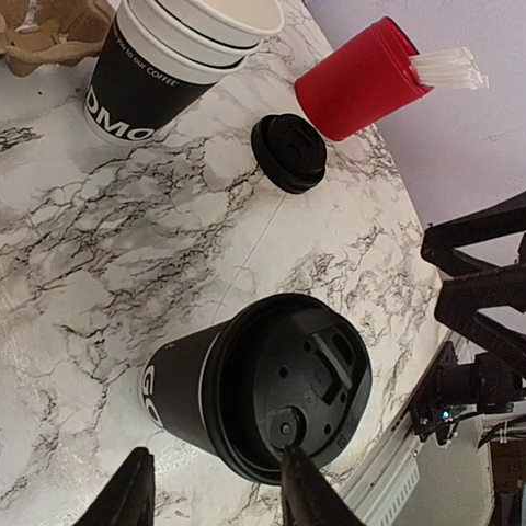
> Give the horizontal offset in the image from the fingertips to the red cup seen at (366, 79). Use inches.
The lateral offset of the red cup seen at (366, 79) from the gripper fingertips is 6.8 inches to the right.
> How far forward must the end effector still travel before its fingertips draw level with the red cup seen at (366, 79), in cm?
Looking down the gripper's axis, the fingertips are behind the red cup seen at (366, 79) by 35.9 centimeters.
